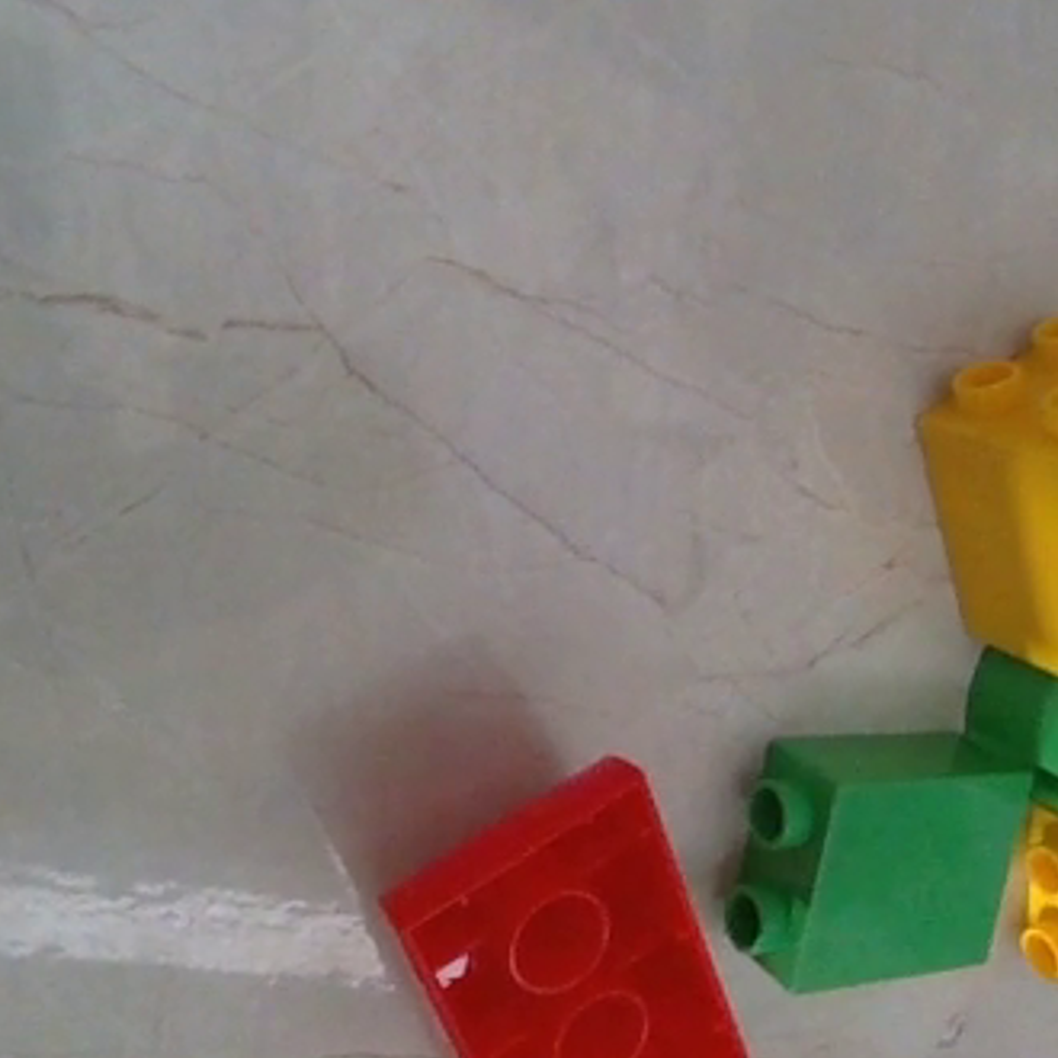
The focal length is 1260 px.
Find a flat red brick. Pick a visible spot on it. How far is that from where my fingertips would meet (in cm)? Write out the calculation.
Where the fingertips would meet: at (601, 945), depth: about 9.3 cm
Flat red brick: at (562, 979), depth: about 14.3 cm
Forward = object depth - fingertip depth = 14.3 - 9.3 = 5.0 cm
Right of the fingertips: about -0.4 cm
Down from the fingertips: about 2.3 cm
Distance = sqrt(forward^2 + right^2 + down^2) = sqrt(5.0^2 + (-0.4)^2 + 2.3^2) = 5.5 cm
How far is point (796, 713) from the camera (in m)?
0.181
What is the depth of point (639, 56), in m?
0.147
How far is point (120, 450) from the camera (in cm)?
12.9
